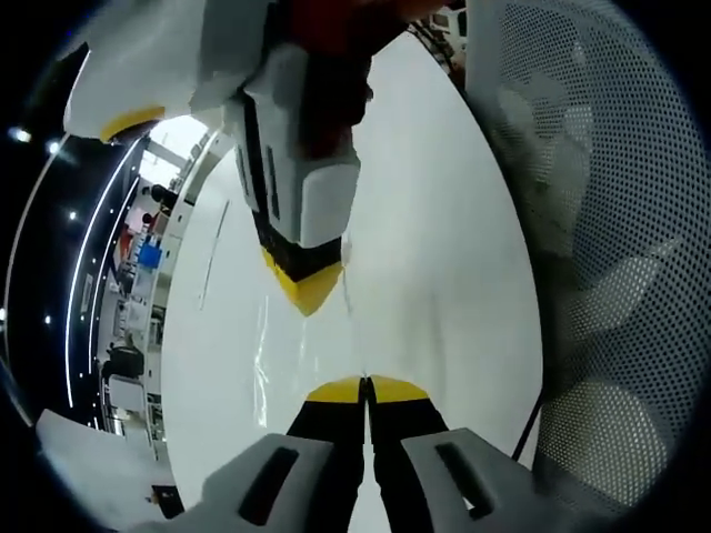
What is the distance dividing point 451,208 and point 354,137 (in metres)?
0.20

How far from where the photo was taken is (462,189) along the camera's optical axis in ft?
0.61

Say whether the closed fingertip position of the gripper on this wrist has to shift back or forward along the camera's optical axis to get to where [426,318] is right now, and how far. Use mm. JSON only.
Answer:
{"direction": "forward", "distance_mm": 48}

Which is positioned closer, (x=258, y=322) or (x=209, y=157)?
(x=258, y=322)

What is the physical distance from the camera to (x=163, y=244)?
1566 millimetres

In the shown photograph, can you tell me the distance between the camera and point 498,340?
0.449 feet

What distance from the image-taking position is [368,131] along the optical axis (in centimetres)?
29.1

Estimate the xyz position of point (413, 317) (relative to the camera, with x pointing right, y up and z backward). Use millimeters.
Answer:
(41, -38, -179)

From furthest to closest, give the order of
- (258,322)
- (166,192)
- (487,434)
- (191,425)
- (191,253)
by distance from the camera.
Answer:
1. (166,192)
2. (191,253)
3. (191,425)
4. (258,322)
5. (487,434)

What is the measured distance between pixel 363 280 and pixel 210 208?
732mm

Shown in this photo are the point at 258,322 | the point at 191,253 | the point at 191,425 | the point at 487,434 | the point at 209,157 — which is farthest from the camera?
the point at 209,157

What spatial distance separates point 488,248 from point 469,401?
0.11 meters

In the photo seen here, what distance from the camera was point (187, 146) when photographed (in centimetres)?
331.4

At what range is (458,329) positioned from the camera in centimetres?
15.6

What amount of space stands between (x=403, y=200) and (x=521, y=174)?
11.5 centimetres

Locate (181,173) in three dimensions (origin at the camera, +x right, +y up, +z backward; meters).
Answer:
(-3.550, 1.860, -3.358)

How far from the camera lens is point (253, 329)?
29.7 centimetres

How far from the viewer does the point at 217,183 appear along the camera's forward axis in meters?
0.75

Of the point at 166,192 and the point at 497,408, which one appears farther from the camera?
the point at 166,192

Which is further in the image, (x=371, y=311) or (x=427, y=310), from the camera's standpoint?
(x=371, y=311)

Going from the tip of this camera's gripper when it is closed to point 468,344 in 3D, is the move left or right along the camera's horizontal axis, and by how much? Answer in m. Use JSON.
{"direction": "right", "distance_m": 0.078}

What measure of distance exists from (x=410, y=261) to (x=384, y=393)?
0.13m

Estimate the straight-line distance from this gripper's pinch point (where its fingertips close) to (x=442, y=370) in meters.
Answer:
0.07

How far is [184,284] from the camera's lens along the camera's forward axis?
0.61m

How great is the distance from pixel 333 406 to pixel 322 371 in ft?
0.47

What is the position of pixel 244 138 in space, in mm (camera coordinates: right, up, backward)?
(-49, 54, -79)

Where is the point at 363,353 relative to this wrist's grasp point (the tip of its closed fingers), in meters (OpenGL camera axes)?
(0.005, -0.023, -0.069)
